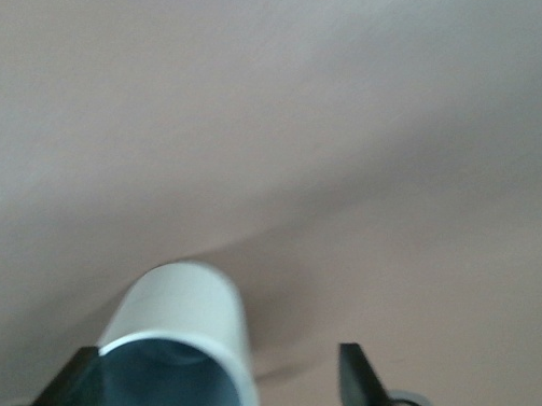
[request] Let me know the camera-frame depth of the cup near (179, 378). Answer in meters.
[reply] About 0.25 meters
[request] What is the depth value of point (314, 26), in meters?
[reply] About 0.25 meters
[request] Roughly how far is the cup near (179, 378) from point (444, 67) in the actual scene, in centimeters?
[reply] About 25 centimeters
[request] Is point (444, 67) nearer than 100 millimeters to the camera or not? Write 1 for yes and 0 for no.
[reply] 0
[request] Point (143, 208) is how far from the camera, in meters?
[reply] About 0.26 meters
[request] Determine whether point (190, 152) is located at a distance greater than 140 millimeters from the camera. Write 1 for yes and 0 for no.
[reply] 1
